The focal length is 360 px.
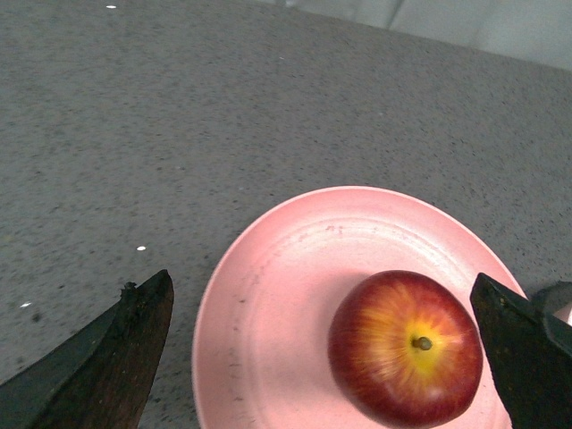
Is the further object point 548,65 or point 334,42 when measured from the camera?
point 548,65

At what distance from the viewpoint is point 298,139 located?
31.5 centimetres

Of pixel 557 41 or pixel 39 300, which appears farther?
pixel 557 41

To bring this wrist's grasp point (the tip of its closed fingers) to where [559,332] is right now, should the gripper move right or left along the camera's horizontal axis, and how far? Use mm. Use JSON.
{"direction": "right", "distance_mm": 49}

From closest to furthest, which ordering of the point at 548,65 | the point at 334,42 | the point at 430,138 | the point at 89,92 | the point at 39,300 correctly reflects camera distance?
1. the point at 39,300
2. the point at 89,92
3. the point at 430,138
4. the point at 334,42
5. the point at 548,65

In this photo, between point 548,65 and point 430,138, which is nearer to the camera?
point 430,138

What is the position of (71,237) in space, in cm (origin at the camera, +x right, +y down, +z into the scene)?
(-14.8, 1.2, 24.4)

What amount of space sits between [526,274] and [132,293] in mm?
307

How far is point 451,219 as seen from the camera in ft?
0.856

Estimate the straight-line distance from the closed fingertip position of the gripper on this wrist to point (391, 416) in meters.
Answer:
0.103

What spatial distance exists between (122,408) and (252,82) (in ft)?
1.041

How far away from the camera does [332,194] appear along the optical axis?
257mm

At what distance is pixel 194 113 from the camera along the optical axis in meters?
0.313

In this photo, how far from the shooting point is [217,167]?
289 mm

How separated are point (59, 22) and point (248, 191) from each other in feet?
0.871

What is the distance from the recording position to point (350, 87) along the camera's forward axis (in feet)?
1.179

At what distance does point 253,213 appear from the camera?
0.272m

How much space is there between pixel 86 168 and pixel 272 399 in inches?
8.45

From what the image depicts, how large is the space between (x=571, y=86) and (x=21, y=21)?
598 millimetres

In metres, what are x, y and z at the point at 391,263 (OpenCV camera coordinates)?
(0.078, 0.032, 0.262)

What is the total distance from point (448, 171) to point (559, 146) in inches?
5.72

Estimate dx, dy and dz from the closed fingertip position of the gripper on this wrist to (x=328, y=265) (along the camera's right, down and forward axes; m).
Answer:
(0.020, 0.014, 0.150)

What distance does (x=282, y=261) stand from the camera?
0.806 feet

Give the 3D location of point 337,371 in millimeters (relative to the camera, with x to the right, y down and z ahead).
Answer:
(27, 78, 184)

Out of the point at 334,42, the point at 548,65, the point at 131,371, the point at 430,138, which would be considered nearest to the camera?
the point at 131,371

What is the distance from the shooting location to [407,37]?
41.4 cm

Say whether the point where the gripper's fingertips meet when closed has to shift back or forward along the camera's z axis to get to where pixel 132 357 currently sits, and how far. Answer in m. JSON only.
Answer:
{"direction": "back", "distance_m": 0.024}
